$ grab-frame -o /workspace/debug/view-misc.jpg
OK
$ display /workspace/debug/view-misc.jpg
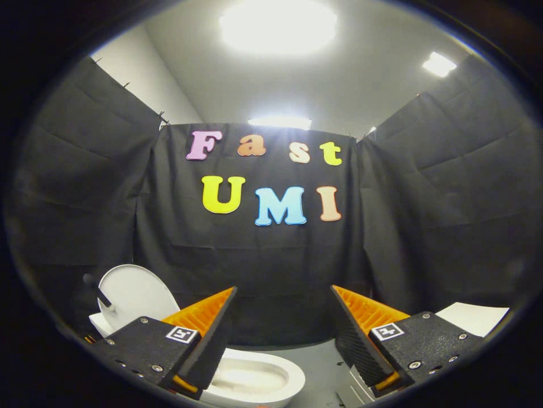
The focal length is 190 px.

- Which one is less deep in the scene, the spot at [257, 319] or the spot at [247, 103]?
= spot at [257, 319]
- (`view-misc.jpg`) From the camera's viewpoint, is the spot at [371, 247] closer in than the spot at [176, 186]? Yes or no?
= Yes
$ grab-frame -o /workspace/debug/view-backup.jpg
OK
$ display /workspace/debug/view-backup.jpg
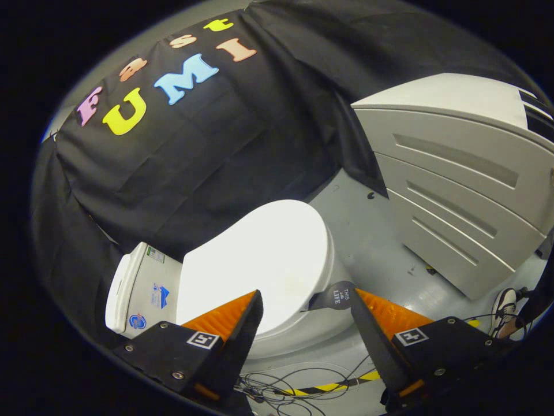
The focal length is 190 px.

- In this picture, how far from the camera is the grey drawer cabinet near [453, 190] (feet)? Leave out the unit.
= 0.6
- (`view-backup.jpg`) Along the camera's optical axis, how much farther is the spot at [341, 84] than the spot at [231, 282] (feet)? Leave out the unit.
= 1.2
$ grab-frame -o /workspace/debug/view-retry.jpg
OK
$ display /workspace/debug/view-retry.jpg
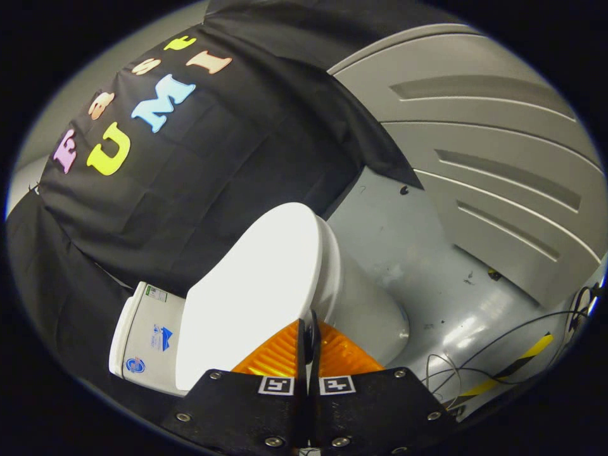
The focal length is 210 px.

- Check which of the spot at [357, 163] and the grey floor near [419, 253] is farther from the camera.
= spot at [357, 163]
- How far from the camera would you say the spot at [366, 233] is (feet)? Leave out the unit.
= 2.6
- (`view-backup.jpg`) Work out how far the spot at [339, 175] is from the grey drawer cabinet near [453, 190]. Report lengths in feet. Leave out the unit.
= 3.2
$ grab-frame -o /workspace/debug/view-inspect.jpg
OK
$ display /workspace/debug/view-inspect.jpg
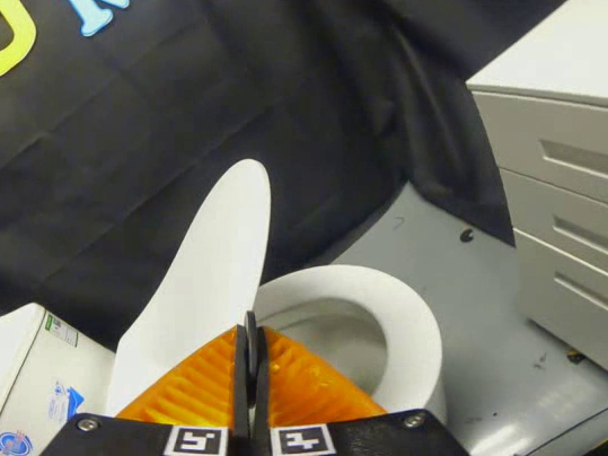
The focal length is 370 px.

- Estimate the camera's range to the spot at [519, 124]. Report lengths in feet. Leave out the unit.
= 1.0
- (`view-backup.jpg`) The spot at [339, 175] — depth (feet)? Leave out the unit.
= 3.7
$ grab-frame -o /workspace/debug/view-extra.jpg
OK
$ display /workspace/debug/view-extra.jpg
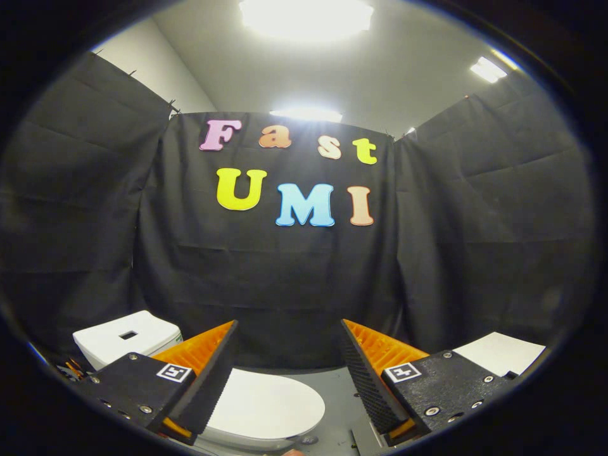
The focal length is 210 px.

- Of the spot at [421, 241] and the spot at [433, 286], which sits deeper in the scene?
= spot at [421, 241]
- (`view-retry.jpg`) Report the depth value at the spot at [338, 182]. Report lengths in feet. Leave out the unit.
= 3.7
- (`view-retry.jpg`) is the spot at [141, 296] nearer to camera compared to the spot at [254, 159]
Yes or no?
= Yes
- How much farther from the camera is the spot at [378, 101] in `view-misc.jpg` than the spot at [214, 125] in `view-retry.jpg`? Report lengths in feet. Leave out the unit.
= 4.5
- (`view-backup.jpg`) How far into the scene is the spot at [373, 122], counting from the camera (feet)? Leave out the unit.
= 0.8
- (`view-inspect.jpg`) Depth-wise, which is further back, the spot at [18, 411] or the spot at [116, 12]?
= spot at [116, 12]
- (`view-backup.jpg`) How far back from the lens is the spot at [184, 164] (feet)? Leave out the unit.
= 3.3
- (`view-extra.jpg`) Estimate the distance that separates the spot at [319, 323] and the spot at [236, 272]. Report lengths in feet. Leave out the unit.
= 2.0
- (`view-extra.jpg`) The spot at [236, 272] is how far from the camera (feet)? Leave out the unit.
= 3.8
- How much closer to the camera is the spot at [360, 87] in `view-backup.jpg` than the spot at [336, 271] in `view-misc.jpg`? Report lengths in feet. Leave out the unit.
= 1.9
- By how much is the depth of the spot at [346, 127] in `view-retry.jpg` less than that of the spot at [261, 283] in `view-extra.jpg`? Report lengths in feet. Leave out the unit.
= 0.6
